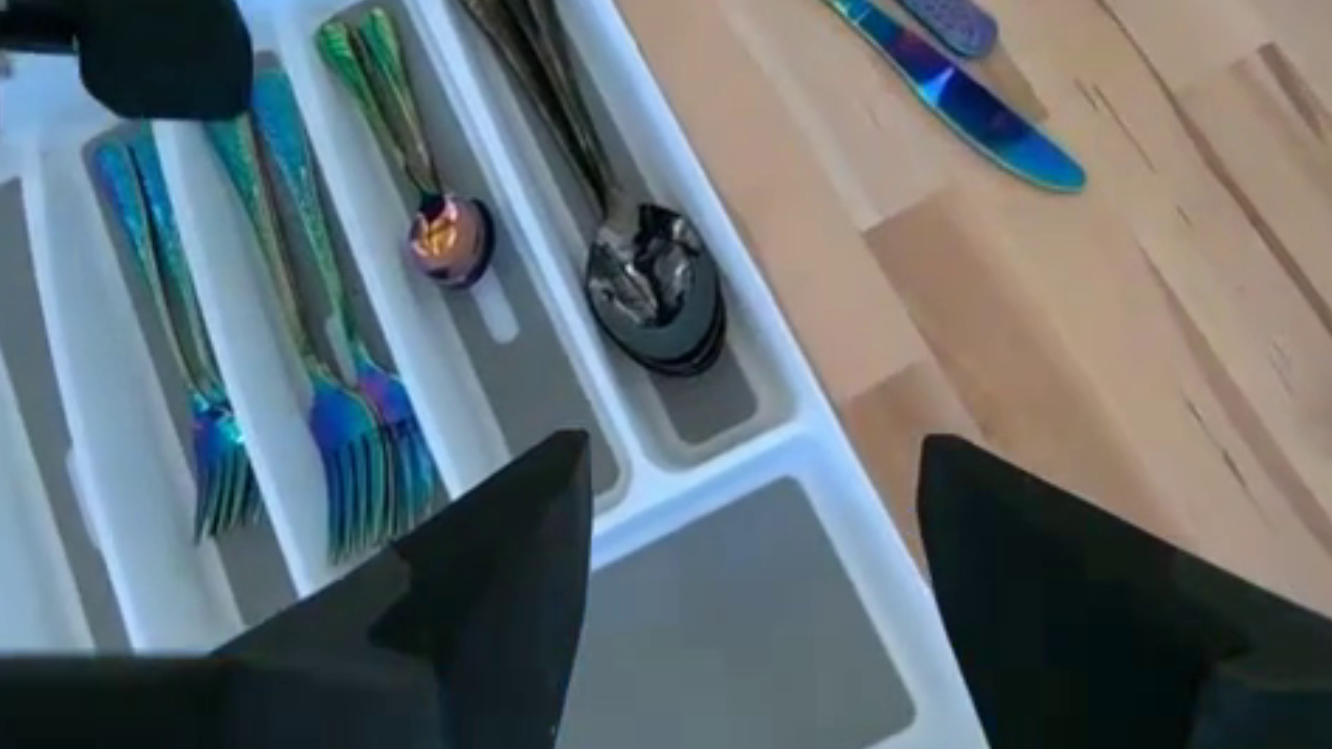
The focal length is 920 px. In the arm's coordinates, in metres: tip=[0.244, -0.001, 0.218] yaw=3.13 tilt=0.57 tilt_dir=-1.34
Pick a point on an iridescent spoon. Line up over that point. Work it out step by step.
Iridescent spoon: pixel (451, 223)
Going straight down, the gripper lands at: (799, 485)
Error right in the image ≈ -0.129 m
Error up in the image ≈ 0.097 m
Image right, in the arm's axes = (cos(yaw), sin(yaw)) = (cos(3.13), sin(3.13)) = (-1.000, 0.012)
Image up, in the arm's axes = (-sin(yaw), cos(yaw)) = (-0.012, -1.000)
Move = error right × image right + error up × image up = -0.129 × (-1.000, 0.012) + 0.097 × (-0.012, -1.000) = (0.128, -0.099) m
Goal = tip + move = (0.244, -0.001) + (0.128, -0.099) = (0.372, -0.100) m
Distance to move = √(0.128² + (-0.099)²) = 0.162 m
Lined up before the move (within 0.02 m)? 0.162 ≥ 0.02, so no
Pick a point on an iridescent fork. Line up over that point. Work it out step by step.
Iridescent fork: pixel (128, 170)
Going straight down, the gripper lands at: (799, 485)
Error right in the image ≈ -0.277 m
Error up in the image ≈ 0.128 m
Image right, in the arm's axes = (cos(yaw), sin(yaw)) = (cos(3.13), sin(3.13)) = (-1.000, 0.012)
Image up, in the arm's axes = (-sin(yaw), cos(yaw)) = (-0.012, -1.000)
Move = error right × image right + error up × image up = -0.277 × (-1.000, 0.012) + 0.128 × (-0.012, -1.000) = (0.275, -0.131) m
Goal = tip + move = (0.244, -0.001) + (0.275, -0.131) = (0.519, -0.132) m
Distance to move = √(0.275² + (-0.131)²) = 0.305 m
Lined up before the move (within 0.02 m)? 0.305 ≥ 0.02, so no
